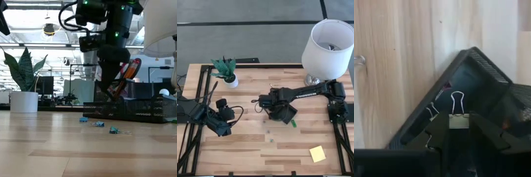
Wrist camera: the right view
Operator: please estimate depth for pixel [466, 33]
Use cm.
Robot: Roughly 17.0 cm.
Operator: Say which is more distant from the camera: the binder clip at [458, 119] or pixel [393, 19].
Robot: Pixel [393, 19].
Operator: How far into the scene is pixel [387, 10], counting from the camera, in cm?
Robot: Roughly 15.2 cm.
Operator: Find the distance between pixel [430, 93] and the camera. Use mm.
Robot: Roughly 168 mm.
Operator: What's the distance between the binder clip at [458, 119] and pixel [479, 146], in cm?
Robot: Roughly 2.7 cm.
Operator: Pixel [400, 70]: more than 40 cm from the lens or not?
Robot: No.
